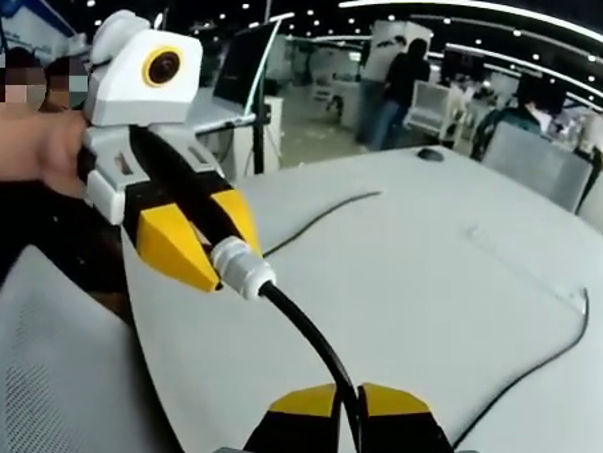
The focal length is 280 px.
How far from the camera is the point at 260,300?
35.0 cm

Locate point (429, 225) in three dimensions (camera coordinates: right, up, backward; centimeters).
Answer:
(25.5, 0.5, -52.3)

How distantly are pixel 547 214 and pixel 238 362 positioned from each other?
36.37 inches

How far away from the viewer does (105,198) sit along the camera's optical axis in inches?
4.96

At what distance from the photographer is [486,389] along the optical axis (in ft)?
0.738

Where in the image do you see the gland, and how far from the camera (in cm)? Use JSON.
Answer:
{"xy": [245, 272], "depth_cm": 11.6}

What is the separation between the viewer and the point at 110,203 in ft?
0.407

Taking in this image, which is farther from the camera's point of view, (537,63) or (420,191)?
(537,63)

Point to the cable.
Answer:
[316,339]

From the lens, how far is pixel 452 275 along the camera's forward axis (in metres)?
0.393

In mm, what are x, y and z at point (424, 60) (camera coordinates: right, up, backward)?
(1283, 1893, -2523)

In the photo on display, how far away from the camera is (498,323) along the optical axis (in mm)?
306

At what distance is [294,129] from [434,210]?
12.015 feet

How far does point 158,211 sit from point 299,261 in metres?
0.306

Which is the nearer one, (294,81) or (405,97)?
(405,97)

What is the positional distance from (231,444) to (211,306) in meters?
0.179

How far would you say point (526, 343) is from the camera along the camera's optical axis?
0.269 meters

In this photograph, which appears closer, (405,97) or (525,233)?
(525,233)

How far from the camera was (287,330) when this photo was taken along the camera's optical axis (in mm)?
312
